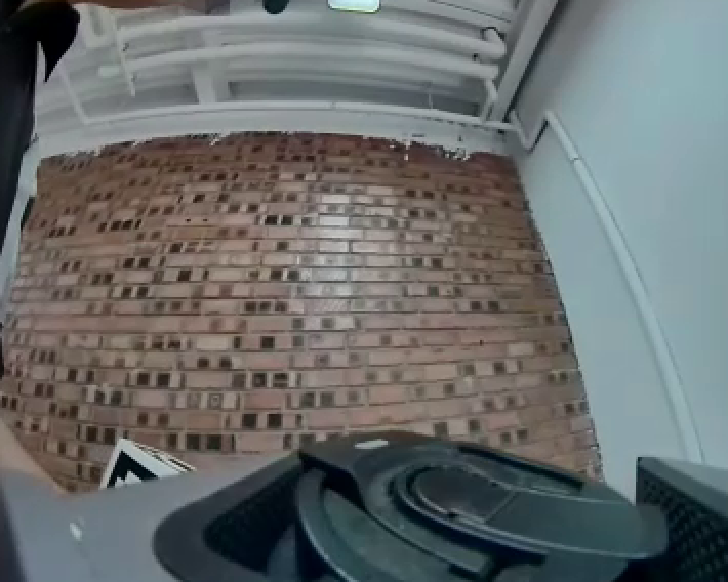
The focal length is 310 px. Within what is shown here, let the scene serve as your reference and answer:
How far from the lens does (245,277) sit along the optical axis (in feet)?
3.635

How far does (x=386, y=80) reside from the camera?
166.9 centimetres

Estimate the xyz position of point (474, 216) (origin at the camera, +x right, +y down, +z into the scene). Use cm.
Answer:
(46.2, -33.3, 126.4)

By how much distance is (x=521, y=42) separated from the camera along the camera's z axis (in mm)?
1141

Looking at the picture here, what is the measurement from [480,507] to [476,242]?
4.040 feet

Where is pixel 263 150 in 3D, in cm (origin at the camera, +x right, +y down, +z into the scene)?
(-48.5, -63.6, 143.4)

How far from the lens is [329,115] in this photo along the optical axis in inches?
62.29

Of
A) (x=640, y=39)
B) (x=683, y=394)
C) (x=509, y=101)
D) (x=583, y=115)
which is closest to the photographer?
(x=683, y=394)

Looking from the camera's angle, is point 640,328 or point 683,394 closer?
point 683,394

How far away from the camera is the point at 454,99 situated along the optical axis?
1700 mm

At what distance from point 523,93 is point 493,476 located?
1852 mm

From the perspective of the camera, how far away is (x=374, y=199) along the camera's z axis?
1288 mm

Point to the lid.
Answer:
(468,511)

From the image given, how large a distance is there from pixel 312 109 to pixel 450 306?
114.1 centimetres

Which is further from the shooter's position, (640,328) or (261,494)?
(640,328)

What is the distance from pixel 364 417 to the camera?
2.907 ft

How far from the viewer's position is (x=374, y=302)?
1.063m

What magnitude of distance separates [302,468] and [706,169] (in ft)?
3.112
